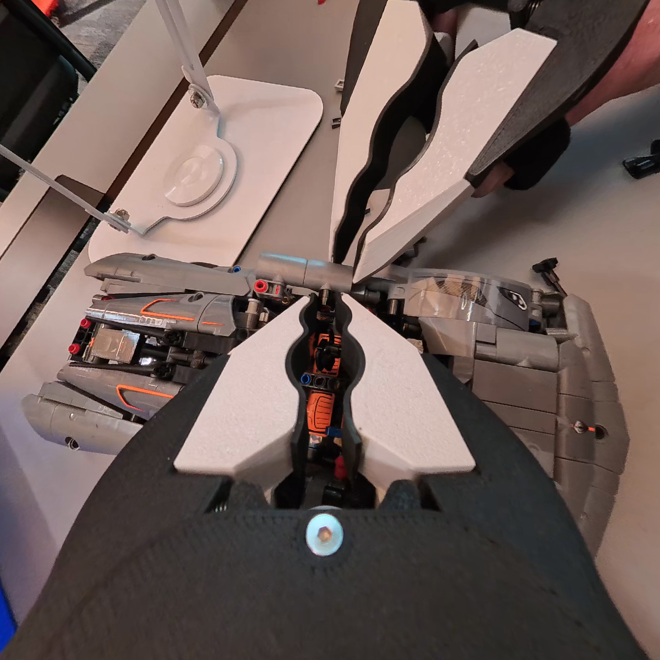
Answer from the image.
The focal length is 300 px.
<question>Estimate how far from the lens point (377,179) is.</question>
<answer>13.8 centimeters</answer>
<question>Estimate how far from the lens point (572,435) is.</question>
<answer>11.5 centimeters</answer>
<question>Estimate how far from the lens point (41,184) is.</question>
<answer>34.4 centimeters</answer>
